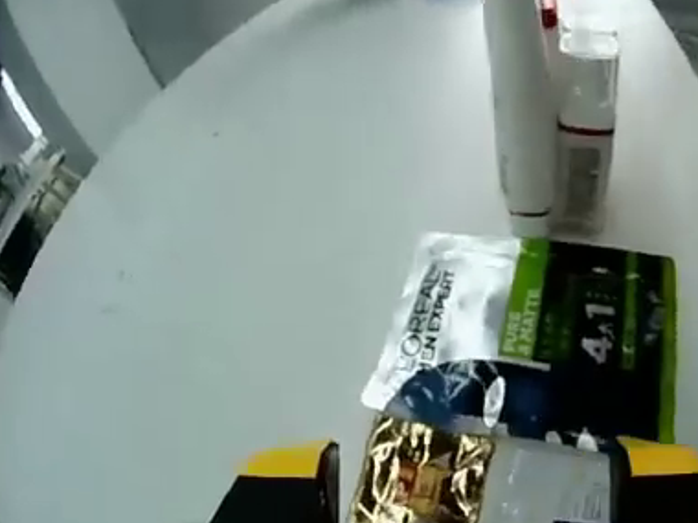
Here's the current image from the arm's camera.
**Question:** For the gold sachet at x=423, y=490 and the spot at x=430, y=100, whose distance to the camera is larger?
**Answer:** The spot at x=430, y=100 lies farther out.

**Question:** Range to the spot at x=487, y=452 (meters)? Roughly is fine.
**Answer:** That's 0.16 meters.

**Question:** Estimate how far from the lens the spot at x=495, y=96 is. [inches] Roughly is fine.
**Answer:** Depth: 6 inches.

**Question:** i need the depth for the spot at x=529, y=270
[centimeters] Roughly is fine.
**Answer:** 20 centimeters or so.

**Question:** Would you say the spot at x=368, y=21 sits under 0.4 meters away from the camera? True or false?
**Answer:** False

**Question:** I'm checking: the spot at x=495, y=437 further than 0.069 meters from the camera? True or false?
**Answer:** True

